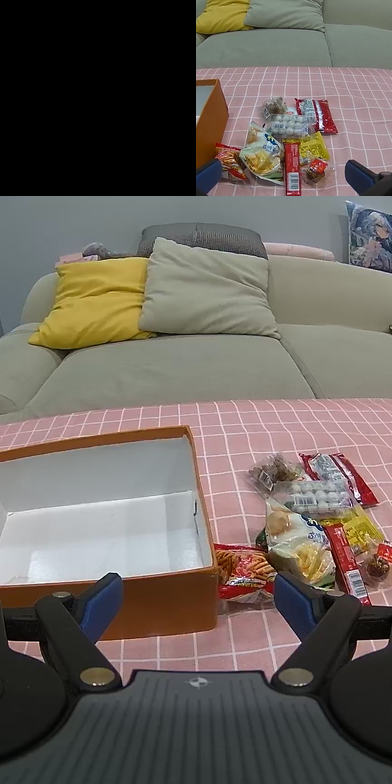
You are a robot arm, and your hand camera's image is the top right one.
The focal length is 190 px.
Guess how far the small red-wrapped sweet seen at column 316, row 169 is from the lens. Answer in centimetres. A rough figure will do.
32 cm
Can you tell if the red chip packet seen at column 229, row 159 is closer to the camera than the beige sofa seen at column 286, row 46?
yes
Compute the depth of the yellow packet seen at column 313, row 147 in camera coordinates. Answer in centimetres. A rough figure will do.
39 cm
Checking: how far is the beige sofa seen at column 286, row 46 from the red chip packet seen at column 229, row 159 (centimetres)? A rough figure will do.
64 cm
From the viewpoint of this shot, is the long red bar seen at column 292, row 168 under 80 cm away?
yes
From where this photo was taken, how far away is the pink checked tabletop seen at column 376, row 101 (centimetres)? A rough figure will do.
53 cm
